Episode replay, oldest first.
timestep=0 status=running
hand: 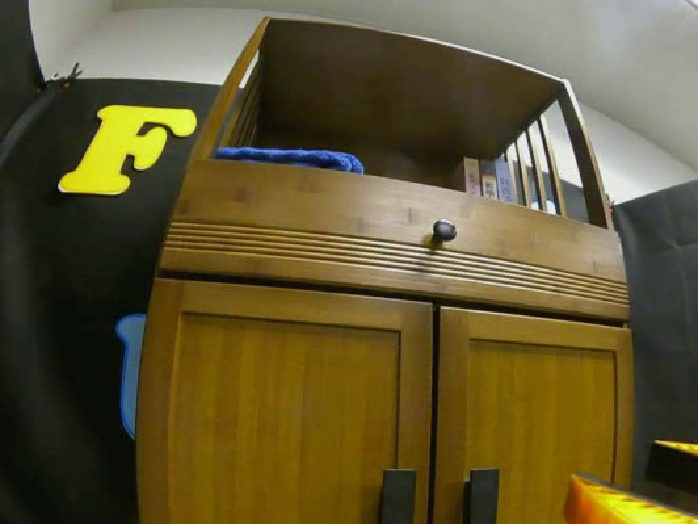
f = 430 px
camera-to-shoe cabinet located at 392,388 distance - 38.5cm
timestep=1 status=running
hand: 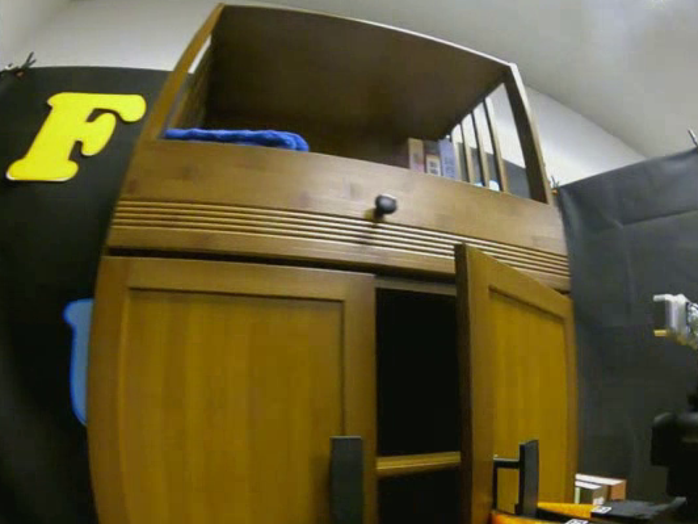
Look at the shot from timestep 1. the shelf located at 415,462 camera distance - 41.4cm
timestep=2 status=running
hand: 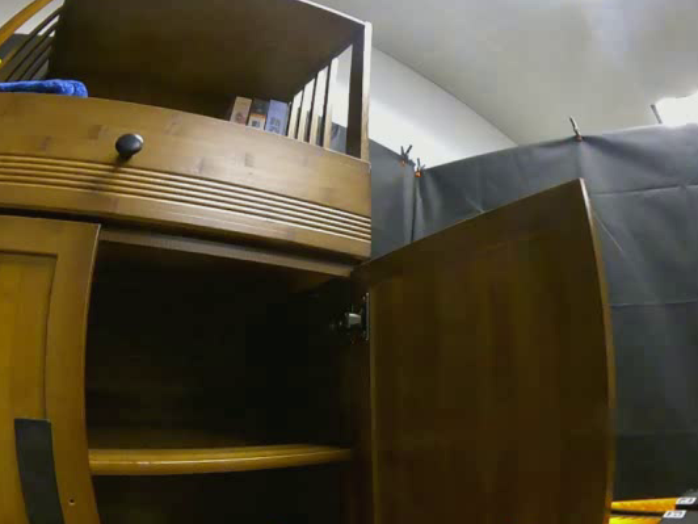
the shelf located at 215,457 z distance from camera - 34.8cm
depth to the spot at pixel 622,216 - 100.2cm
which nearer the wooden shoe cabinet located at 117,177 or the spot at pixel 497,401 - The spot at pixel 497,401
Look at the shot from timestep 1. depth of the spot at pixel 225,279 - 39.5cm
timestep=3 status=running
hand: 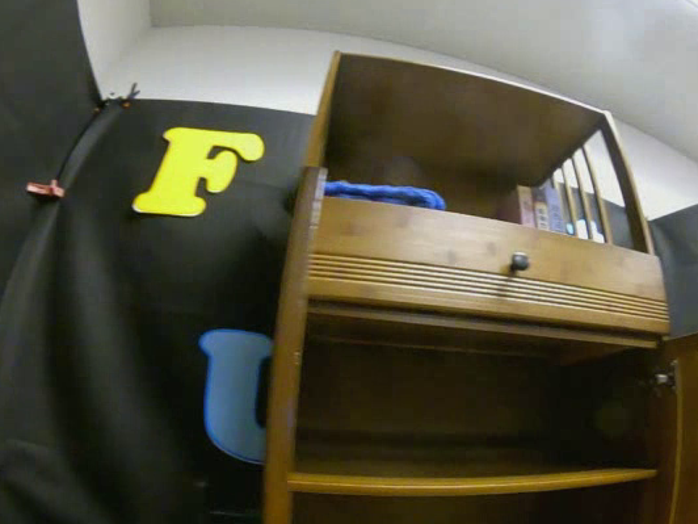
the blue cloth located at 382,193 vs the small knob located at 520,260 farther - The blue cloth
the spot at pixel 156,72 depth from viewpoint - 143.0cm
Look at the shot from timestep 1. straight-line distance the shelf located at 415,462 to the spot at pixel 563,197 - 139.2cm
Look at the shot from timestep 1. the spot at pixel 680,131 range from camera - 204.1cm
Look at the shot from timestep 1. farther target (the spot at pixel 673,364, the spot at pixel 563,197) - The spot at pixel 563,197
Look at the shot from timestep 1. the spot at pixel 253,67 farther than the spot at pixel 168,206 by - 36.6cm
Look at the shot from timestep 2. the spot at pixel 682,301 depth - 82.8cm
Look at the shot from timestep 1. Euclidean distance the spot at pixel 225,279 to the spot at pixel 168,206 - 10.9cm
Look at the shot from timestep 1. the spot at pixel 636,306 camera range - 107.6cm
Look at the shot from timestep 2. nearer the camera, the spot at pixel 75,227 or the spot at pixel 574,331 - The spot at pixel 574,331
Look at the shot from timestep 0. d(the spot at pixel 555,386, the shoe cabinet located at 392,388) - 19.9cm
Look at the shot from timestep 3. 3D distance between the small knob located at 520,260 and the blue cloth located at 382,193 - 22.1cm
